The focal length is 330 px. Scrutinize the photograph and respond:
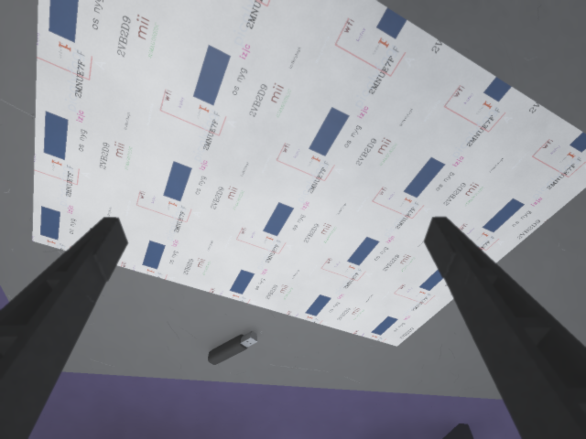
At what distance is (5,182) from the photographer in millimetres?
191

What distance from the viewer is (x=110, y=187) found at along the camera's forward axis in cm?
19.4

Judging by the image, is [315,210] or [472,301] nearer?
[472,301]

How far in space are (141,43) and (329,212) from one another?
132 millimetres

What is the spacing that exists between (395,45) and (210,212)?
13.6 centimetres

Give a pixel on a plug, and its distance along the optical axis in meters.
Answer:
(232, 347), 0.278 meters

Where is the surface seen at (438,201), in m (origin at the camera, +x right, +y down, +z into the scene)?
(0.090, -0.011, 0.204)

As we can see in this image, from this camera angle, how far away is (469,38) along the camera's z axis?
15.0 cm

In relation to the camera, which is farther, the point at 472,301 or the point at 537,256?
the point at 537,256

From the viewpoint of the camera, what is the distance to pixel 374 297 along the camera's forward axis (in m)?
0.258

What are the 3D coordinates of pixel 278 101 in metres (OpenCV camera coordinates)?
(-0.007, -0.059, 0.165)

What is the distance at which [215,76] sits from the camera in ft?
0.517

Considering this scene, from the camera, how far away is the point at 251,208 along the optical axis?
0.204 meters

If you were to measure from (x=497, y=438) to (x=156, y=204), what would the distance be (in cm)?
264.6

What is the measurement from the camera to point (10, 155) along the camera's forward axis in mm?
180

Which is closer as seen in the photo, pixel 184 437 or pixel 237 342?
pixel 237 342

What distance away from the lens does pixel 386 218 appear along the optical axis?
0.692 feet

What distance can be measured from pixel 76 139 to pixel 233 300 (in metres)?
0.151
